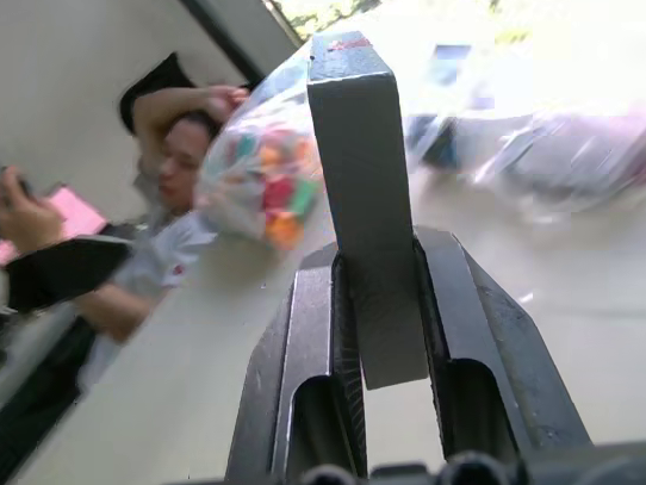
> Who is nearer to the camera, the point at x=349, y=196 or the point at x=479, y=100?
The point at x=349, y=196.
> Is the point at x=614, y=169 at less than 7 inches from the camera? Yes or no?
No.
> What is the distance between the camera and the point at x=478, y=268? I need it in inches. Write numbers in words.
Three inches.
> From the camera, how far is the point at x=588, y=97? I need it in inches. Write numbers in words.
Twelve inches.
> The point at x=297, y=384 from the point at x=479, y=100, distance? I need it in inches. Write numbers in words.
Fifteen inches.
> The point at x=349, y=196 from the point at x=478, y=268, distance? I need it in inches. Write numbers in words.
One inch.
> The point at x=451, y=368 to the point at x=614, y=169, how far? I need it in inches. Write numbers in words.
Eleven inches.
